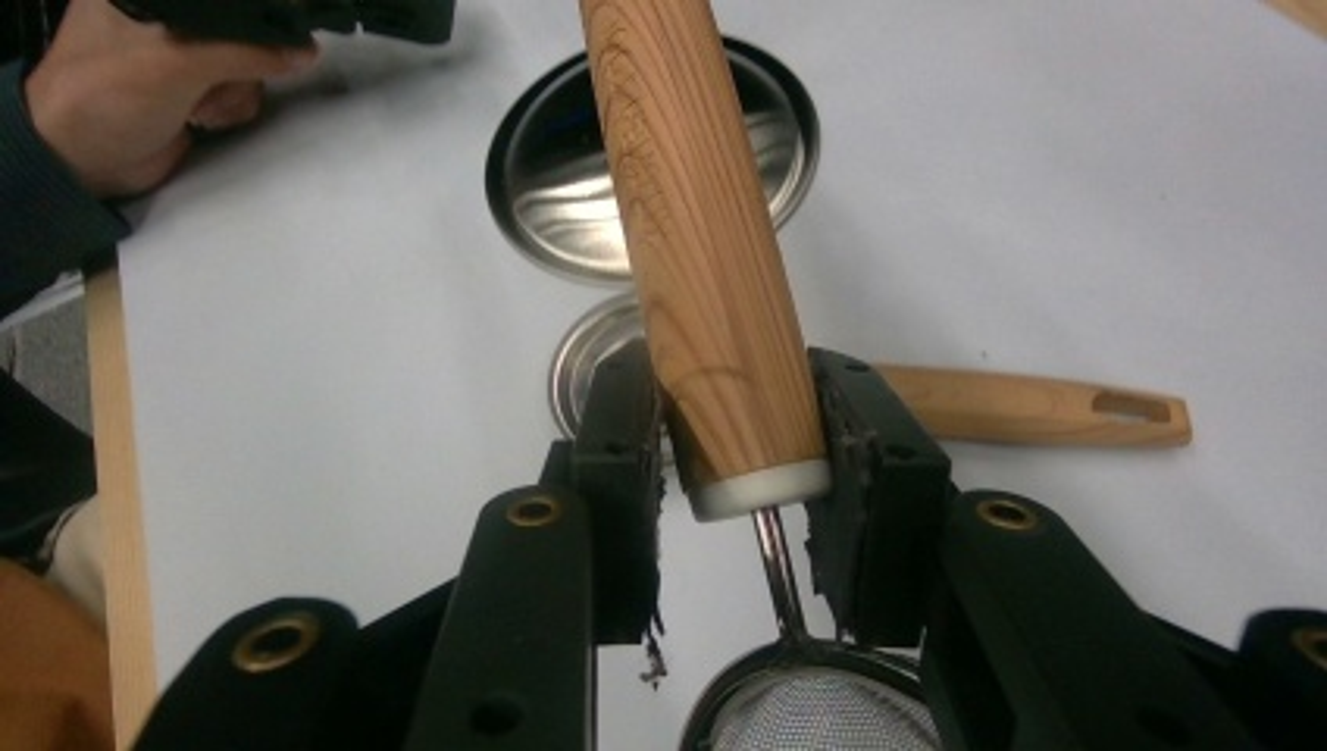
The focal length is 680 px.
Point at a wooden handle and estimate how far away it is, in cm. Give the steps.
Position in the image: (702, 248)
Edges: (634, 264), (771, 230)
Size in pixels = √((771 - 634)² + (264 - 230)²) = 141 px
Real size ≈ 2.1 cm
Distance = focal length × real size / size in pixels = 680 × 2.1 / 141 = 10.1 cm
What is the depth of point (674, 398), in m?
0.10
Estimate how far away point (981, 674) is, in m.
0.06
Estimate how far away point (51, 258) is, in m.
0.32
